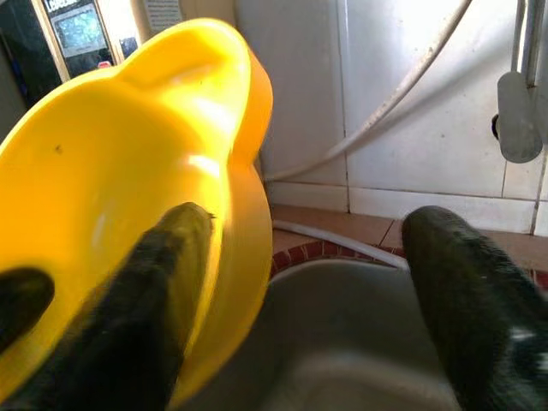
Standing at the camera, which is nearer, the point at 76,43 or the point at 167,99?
the point at 167,99

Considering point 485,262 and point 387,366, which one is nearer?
point 485,262

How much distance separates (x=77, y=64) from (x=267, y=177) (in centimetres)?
25.1

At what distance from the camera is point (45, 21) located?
313 millimetres

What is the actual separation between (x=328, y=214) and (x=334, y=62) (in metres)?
0.18

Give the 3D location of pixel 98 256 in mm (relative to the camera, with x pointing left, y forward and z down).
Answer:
(80, 157, 26)

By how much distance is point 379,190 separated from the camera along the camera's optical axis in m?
0.40

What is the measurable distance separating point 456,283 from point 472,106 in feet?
1.04

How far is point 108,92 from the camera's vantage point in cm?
13.7

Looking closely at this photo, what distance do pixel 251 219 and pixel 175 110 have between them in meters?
0.07

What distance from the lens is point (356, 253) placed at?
0.36 meters

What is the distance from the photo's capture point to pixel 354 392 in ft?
1.23

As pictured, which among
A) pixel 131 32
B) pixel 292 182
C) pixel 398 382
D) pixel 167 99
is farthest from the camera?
pixel 292 182

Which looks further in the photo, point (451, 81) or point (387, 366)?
point (387, 366)

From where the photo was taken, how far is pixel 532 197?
330mm

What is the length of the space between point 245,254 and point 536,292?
0.213 feet

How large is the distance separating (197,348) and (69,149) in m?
0.11

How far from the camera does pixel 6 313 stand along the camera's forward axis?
0.404 feet

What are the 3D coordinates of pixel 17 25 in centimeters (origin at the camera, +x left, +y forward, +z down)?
(24.8, 33.5, -17.1)

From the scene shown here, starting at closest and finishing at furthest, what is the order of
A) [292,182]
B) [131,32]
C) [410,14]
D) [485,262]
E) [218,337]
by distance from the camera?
[485,262] < [218,337] < [131,32] < [410,14] < [292,182]

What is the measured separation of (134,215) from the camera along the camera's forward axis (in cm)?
15.9

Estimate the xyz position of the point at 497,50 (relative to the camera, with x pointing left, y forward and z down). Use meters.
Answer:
(-0.198, 0.296, -0.131)

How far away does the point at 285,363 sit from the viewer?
1.277ft
